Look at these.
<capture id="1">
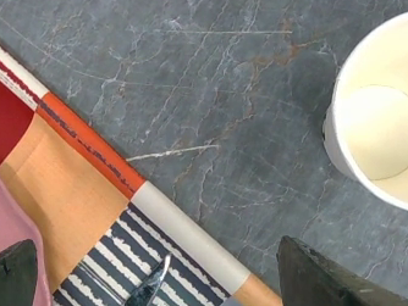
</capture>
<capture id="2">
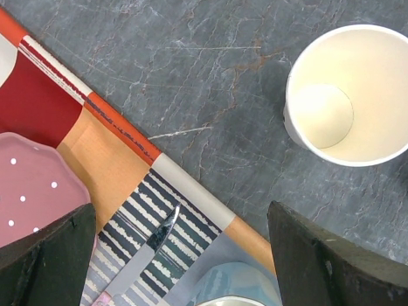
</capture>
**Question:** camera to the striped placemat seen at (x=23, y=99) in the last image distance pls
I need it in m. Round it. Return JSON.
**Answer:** {"result_m": 0.35}

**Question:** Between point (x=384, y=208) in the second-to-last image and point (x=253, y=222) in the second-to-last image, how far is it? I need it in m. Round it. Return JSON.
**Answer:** {"result_m": 0.08}

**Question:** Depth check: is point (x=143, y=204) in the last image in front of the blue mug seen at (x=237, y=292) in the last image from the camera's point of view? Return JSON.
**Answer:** {"result": false}

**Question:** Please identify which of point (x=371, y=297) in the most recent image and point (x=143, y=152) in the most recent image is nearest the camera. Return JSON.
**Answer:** {"result": "point (x=371, y=297) in the most recent image"}

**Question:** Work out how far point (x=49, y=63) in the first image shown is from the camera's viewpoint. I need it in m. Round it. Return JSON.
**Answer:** {"result_m": 0.34}

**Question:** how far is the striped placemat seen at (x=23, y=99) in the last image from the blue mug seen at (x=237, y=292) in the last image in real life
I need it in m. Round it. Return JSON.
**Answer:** {"result_m": 0.29}

